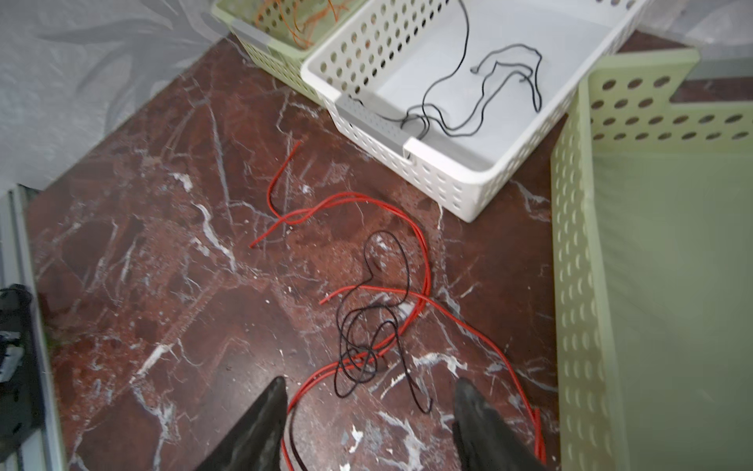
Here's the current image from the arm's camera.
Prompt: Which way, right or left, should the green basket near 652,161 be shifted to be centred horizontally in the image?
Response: left

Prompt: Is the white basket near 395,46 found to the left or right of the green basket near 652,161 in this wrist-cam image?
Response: left

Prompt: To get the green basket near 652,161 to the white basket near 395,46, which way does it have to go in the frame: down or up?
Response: up

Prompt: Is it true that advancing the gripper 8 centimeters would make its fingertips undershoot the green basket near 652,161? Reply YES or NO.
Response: YES

